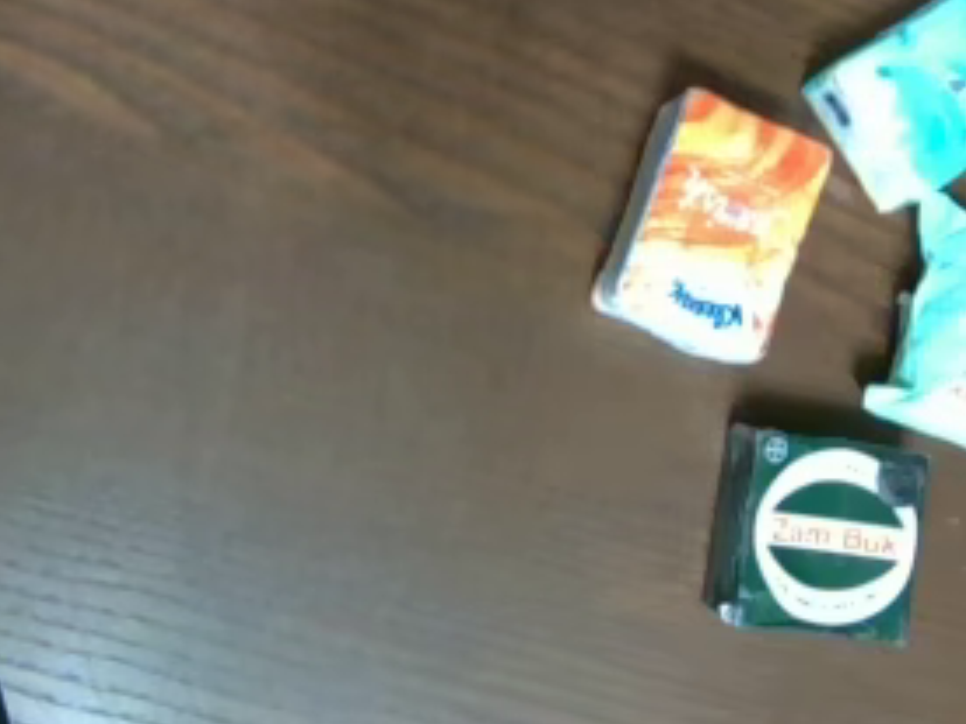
If you guide a person sharing the camera's view toward the orange packet at pixel 691,285 by clock directions, with 12 straight ahead, is it closer to 3 o'clock or 9 o'clock?
3 o'clock
Sweeping a sheet leftward across the whole view, which ends up covered first: the orange packet at pixel 691,285 or the small teal pack at pixel 932,99?
the small teal pack
